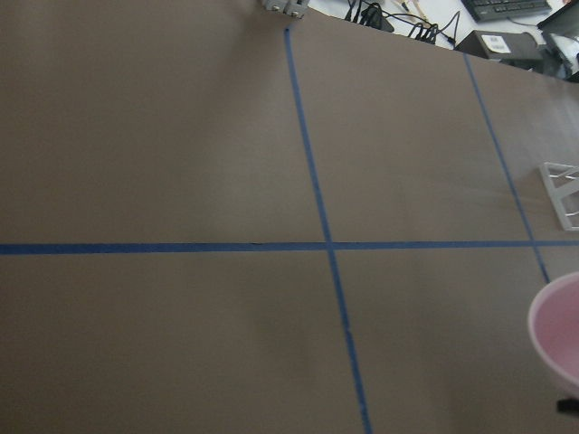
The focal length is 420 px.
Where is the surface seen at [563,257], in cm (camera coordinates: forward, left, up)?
(85.2, -55.5, -7.7)

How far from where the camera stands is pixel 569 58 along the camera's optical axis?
1.115 m

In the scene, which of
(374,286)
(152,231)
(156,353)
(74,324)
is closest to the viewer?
(74,324)

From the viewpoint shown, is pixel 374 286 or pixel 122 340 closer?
pixel 122 340

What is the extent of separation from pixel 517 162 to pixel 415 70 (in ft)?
0.996

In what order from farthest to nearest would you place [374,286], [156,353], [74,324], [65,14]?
[374,286], [65,14], [156,353], [74,324]

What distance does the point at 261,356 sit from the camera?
449mm

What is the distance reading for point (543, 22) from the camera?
36.60 inches

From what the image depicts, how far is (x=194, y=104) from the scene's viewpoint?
513mm

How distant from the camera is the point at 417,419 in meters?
0.527

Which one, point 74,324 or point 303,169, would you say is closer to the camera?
point 74,324

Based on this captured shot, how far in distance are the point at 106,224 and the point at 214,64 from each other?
0.262 meters

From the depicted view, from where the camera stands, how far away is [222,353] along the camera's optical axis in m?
0.429

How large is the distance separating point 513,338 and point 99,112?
0.683m

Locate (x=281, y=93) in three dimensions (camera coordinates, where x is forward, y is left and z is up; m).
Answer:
(0.596, 0.012, 0.179)

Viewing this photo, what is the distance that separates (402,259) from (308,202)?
0.557ft

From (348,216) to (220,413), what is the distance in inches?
11.83

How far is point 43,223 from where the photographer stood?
38.4cm

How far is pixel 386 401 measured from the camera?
20.20 inches

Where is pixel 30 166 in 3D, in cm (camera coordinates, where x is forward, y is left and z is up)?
(39.4, 24.4, 5.0)

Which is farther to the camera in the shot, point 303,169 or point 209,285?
point 303,169

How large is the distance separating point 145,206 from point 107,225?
4.3 centimetres

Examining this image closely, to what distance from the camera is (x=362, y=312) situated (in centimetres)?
54.0
